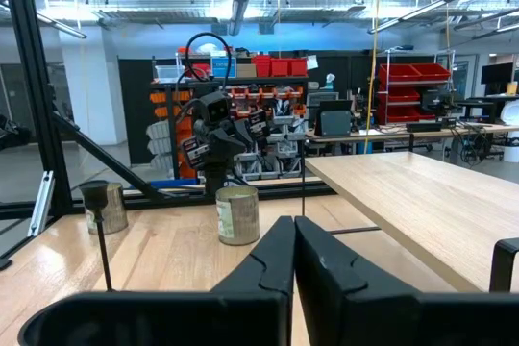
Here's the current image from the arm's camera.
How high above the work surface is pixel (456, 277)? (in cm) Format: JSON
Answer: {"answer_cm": 15.0}
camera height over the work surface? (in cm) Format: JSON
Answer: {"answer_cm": 26.6}
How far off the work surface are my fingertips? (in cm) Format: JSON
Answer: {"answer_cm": 21.8}
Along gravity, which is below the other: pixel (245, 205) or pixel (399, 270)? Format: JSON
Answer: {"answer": "pixel (399, 270)"}
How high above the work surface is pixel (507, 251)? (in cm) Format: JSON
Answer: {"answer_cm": 18.3}
